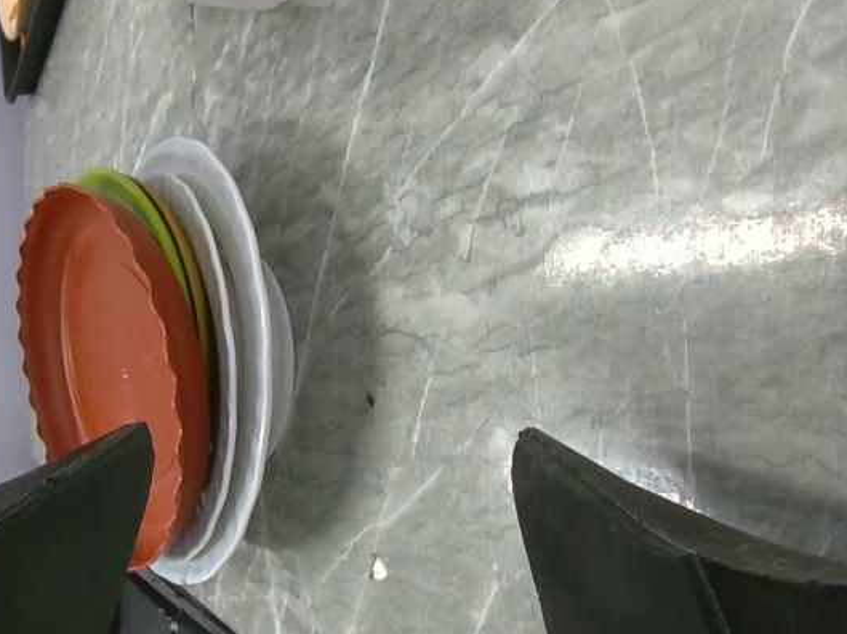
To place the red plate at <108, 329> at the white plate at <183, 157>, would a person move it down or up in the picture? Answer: up
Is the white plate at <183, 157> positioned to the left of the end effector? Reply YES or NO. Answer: YES
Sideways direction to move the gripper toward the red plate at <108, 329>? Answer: left
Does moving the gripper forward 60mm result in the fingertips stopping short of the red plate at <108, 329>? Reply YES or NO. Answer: YES
